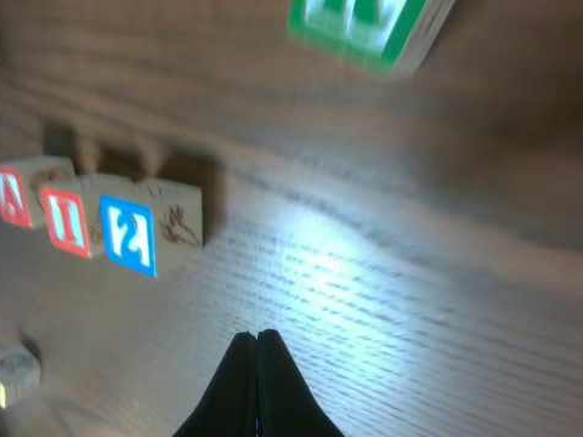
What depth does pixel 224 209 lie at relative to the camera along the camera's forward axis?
0.164m

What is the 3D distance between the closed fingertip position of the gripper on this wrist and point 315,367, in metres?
0.080

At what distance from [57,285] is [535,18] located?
0.278m

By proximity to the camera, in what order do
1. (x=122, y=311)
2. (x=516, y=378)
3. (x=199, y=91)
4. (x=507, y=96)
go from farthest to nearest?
(x=122, y=311)
(x=199, y=91)
(x=516, y=378)
(x=507, y=96)

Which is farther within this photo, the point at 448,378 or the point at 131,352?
the point at 131,352

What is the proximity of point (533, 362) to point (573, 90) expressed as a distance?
0.079 meters

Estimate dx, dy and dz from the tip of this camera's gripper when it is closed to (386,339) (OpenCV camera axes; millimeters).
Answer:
(44, 10, 53)

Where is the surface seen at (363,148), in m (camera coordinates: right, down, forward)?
(0.023, -0.023, 0.130)

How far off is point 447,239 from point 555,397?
57 millimetres

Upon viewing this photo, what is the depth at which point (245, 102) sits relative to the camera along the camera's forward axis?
144 millimetres

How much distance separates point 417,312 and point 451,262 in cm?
2.2

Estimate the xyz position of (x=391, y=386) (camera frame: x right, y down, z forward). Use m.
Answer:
(0.037, 0.063, 0.152)

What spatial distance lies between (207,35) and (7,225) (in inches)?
8.49

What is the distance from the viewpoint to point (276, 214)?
15.2 centimetres

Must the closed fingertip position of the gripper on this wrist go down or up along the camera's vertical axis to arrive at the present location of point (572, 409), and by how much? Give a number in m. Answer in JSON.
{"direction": "down", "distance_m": 0.023}

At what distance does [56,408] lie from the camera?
0.312 meters

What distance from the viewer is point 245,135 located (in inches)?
5.82

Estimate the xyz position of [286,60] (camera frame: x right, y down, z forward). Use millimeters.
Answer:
(-2, -53, 132)

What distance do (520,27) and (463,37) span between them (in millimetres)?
13

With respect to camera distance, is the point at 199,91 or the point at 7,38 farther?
the point at 7,38

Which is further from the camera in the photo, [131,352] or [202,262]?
[131,352]

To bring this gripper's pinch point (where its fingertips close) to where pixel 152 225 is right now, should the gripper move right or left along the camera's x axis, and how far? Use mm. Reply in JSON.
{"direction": "left", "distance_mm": 42}

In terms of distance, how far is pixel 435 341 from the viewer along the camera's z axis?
5.47 inches

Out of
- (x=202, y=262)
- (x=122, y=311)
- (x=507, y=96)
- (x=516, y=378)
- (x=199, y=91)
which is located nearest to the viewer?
(x=507, y=96)

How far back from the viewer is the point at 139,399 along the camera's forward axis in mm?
243

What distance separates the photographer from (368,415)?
162 millimetres

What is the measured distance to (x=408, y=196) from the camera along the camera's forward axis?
128 mm
